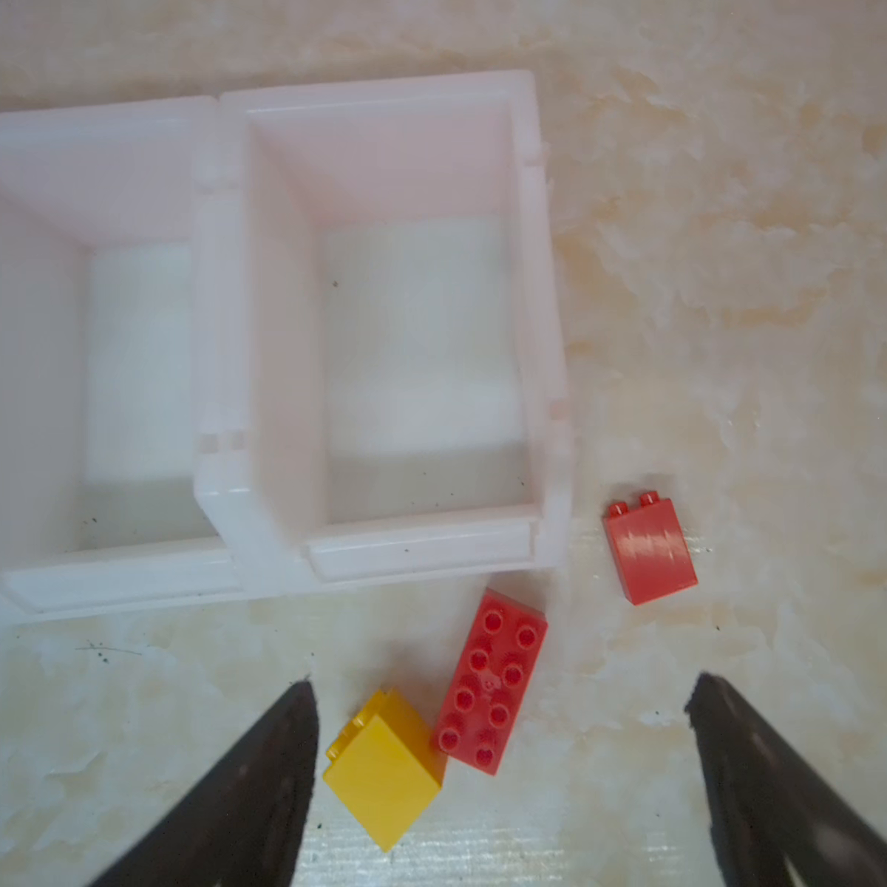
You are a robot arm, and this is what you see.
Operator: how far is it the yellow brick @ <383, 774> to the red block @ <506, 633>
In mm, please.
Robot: 71mm
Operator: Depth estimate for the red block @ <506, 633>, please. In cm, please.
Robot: 22.1cm
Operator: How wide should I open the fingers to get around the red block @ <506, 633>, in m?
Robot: 0.031m
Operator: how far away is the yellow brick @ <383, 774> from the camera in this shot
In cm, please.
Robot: 20.1cm
